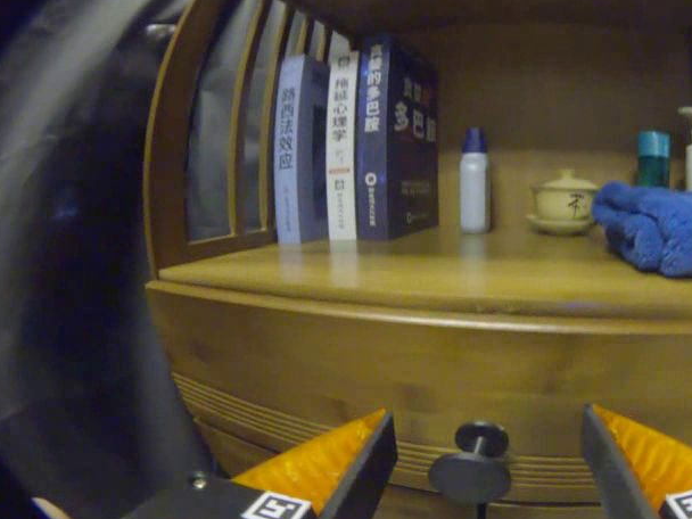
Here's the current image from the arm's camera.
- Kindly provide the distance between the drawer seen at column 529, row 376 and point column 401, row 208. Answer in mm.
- 291 mm
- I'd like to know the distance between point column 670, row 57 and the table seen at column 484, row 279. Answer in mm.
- 491 mm
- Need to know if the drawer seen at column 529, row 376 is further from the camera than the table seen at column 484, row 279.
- no
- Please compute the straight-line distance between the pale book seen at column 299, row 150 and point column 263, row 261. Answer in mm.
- 161 mm
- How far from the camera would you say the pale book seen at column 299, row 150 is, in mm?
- 401 mm
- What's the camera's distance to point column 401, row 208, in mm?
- 404 mm
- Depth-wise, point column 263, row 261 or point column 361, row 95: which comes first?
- point column 263, row 261
